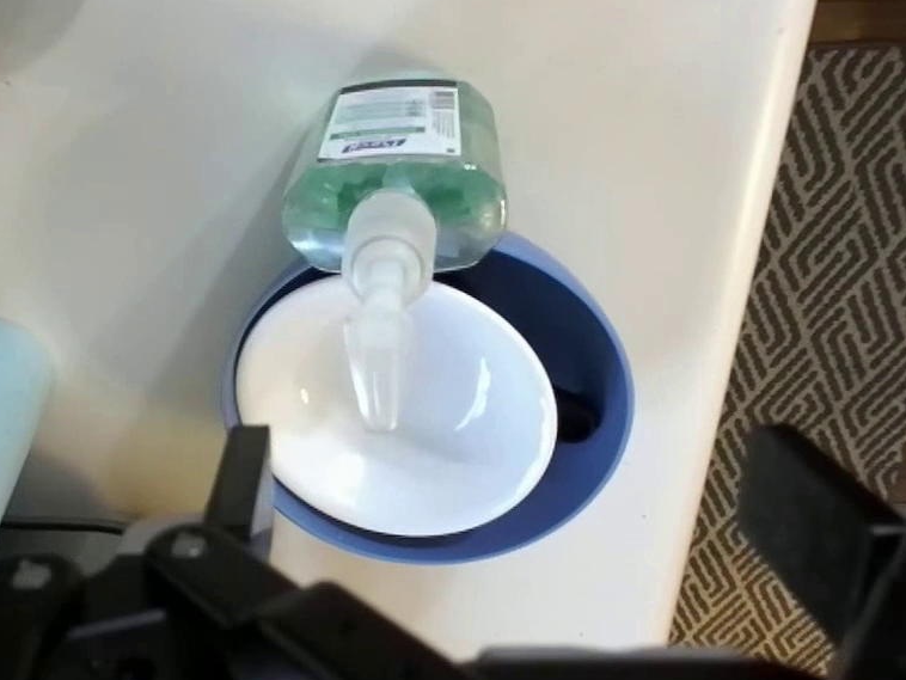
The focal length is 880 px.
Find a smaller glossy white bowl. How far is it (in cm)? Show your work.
Position in the image: (420, 482)
Opposite edges: (237, 399), (556, 418)
Span in pixels = sqrt((556 - 237)**2 + (418 - 399)**2) = 320 px
True span ~ 13.4 cm
Depth = focal length * true span / span in pixels = 880 * 13.4 / 320 = 36.9 cm
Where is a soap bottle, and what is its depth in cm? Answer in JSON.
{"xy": [393, 215], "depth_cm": 25.6}
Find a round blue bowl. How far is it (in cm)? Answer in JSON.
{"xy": [515, 281], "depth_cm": 33.0}
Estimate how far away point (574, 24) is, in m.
0.34
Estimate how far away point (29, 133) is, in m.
0.38
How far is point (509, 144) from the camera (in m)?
0.37
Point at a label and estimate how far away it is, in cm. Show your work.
Position in the image: (393, 120)
Opposite edges: (329, 122), (459, 118)
Span in pixels = sqrt((459 - 329)**2 + (122 - 118)**2) = 130 px
True span ~ 4.6 cm
Depth = focal length * true span / span in pixels = 880 * 4.6 / 130 = 31.1 cm
